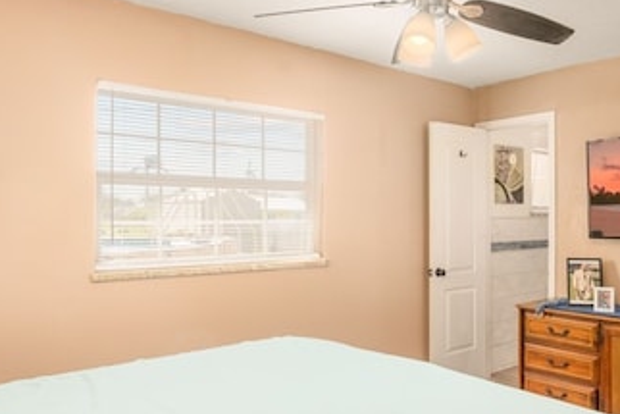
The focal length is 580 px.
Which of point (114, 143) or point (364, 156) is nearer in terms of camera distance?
point (114, 143)

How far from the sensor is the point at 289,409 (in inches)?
67.3

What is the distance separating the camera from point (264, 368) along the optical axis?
2161 mm

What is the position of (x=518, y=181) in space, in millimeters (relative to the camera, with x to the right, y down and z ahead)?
(1904, -226, 5034)

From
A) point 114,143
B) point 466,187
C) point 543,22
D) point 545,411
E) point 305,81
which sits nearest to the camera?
point 545,411

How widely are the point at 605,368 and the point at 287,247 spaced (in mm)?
2076

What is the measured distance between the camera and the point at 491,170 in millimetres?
4643

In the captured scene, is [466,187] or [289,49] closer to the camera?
[289,49]

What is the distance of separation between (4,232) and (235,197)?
1.19m

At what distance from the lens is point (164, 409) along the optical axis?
5.75ft

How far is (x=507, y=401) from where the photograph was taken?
1.67m

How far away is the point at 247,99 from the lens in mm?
3521

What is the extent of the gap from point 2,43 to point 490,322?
3.78m

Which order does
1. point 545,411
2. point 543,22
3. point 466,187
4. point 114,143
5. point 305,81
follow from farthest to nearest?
1. point 466,187
2. point 305,81
3. point 114,143
4. point 543,22
5. point 545,411

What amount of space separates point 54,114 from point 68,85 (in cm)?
16

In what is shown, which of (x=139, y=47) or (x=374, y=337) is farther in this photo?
(x=374, y=337)

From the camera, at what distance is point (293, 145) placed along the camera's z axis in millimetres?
3766

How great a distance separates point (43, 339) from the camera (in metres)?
2.87

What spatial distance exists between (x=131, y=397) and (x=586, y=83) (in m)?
3.48

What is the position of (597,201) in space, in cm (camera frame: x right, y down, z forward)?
(194, -4, 365)

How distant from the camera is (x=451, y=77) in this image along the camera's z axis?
14.3 feet

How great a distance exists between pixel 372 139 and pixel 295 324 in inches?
54.5

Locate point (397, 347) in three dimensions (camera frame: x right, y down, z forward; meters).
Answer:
(0.65, 1.03, 4.09)
